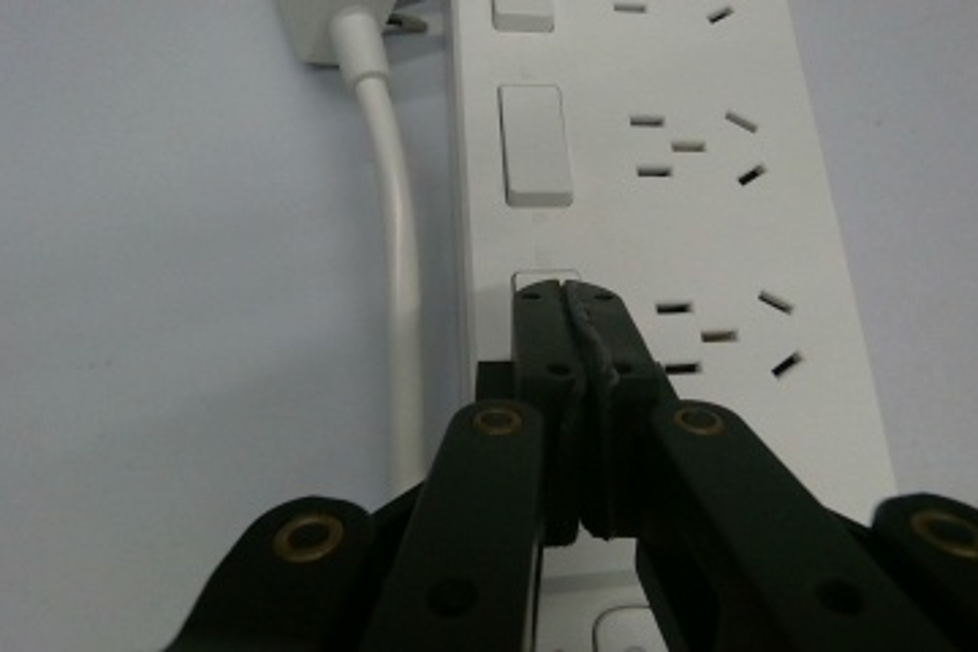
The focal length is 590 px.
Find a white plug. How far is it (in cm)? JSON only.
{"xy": [311, 44], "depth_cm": 14.2}
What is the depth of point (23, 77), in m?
0.142
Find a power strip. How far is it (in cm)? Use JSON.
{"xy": [642, 169], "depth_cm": 13.2}
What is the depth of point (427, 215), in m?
0.149
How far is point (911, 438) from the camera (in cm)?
15.1
